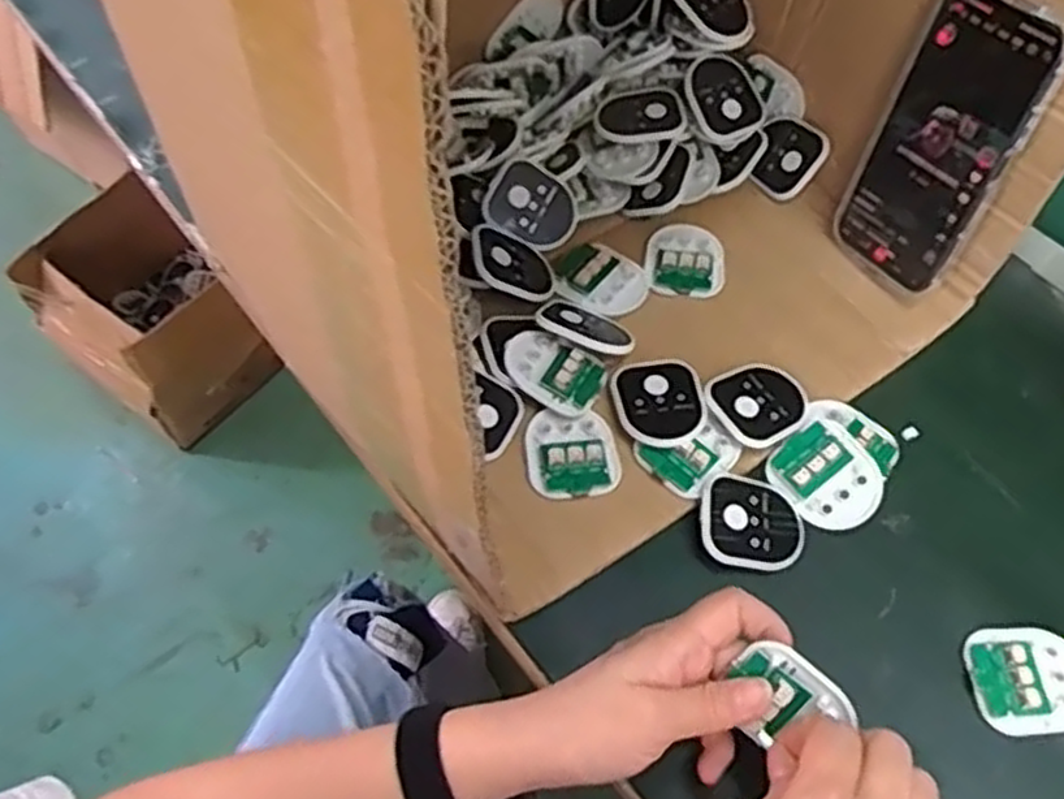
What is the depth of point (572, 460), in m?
0.482
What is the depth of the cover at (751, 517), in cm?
47.6
